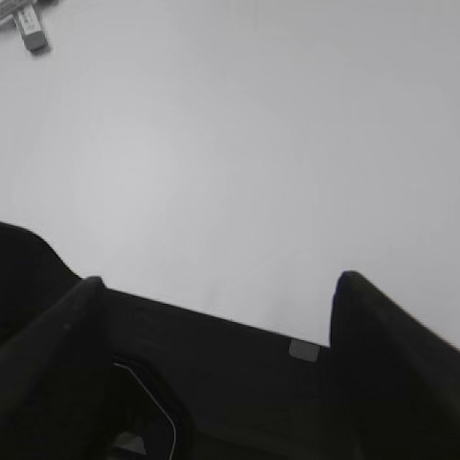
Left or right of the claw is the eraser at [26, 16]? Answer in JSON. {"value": "left"}
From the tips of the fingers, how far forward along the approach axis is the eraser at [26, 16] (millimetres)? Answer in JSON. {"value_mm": 287}
